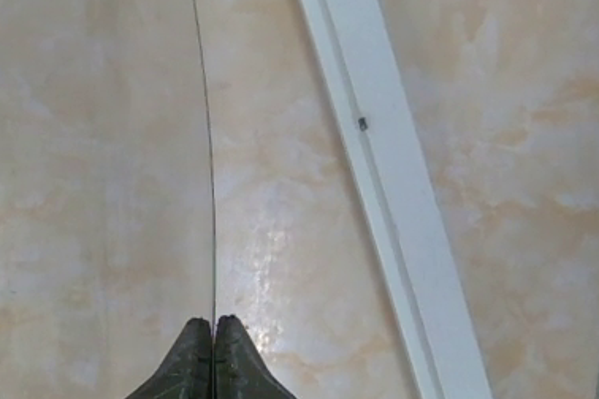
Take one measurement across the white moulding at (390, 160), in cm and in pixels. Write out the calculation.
True size ≈ 2.5 cm
Opposite edges: (352, 172), (420, 151)
Apparent size = √((420 − 352)² + (172 − 151)²) = 71 px
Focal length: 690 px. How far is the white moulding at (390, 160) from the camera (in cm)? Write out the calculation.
Depth = focal length × true size ÷ apparent size = 690 × 2.5 ÷ 71 = 24.3 cm
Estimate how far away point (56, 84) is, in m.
0.250
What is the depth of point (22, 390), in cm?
25.9
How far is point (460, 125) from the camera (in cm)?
26.6
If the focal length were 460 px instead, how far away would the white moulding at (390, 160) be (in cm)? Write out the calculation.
Depth = focal length × true size ÷ apparent size = 460 × 2.5 ÷ 71 = 16.2 cm
